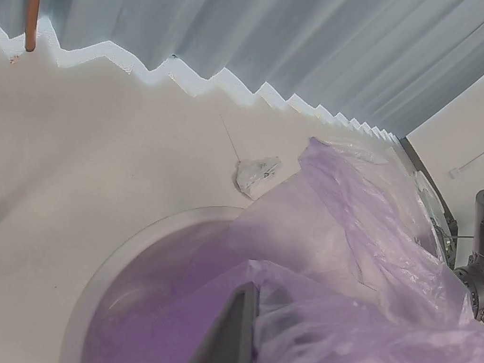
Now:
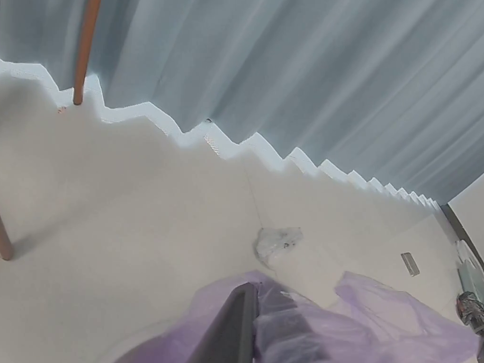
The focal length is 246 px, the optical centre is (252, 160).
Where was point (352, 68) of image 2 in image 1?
[323, 0]
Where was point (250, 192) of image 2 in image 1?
[223, 128]
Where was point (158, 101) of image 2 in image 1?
[119, 38]
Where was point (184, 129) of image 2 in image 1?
[150, 67]
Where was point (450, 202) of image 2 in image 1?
[408, 136]
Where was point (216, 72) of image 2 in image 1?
[183, 2]
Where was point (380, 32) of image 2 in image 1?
out of view
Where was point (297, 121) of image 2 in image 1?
[266, 54]
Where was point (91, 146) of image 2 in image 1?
[52, 94]
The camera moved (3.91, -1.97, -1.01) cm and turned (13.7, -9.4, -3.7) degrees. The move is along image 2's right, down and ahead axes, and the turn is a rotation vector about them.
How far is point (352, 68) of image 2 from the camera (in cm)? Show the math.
Same point in image 1: (323, 0)
Lens distortion: too large to triangulate
Estimated depth ≈ 66.7 cm
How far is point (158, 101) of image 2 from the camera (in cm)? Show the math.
Same point in image 1: (119, 38)
Lens distortion: too large to triangulate
Estimated depth ≈ 66.7 cm
